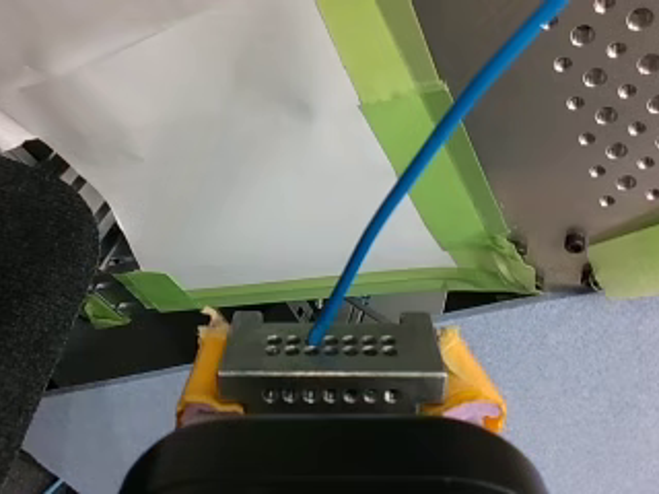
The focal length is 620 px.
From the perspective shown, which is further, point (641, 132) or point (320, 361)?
point (641, 132)

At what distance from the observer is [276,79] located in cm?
30.5

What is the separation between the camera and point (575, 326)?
14.72 inches

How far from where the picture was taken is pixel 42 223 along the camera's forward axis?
44.6cm

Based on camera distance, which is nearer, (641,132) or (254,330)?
(254,330)

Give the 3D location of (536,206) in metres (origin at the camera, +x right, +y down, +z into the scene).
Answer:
(0.105, -0.020, 0.319)

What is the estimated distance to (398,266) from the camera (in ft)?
1.307

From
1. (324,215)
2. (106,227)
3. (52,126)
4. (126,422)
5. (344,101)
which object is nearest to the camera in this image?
(344,101)

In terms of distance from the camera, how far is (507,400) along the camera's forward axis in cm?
42.5

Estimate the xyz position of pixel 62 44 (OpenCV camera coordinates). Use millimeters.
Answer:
(-147, -112, 345)

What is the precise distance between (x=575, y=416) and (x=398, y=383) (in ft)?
1.190

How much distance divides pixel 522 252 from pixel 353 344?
0.829 feet

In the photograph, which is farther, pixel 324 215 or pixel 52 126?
pixel 52 126

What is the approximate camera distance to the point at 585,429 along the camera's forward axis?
429mm

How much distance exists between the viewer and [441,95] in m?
0.283

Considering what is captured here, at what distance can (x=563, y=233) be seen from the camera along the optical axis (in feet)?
1.076

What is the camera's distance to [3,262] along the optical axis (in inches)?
16.75

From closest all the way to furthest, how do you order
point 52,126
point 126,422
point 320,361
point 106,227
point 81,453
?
point 320,361 < point 52,126 < point 106,227 < point 126,422 < point 81,453

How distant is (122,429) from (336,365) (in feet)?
1.614

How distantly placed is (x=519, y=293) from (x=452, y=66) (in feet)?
0.539

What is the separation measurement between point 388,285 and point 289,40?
188 millimetres

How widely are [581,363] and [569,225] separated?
0.115 meters

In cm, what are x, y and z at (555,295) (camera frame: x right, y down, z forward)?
(13.2, 2.8, 36.6)
